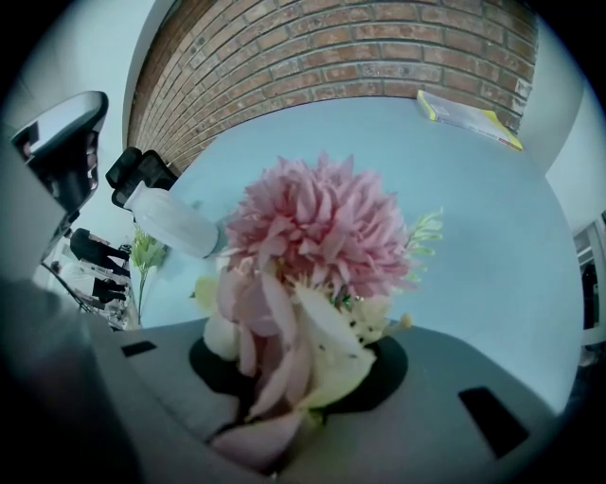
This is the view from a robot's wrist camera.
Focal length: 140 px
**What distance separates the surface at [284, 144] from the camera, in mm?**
about 275 mm

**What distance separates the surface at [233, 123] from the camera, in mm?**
about 580 mm

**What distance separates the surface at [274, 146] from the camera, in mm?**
about 285 mm

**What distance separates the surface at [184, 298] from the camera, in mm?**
about 163 mm

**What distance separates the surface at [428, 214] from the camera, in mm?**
about 118 mm

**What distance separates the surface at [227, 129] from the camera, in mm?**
about 619 mm

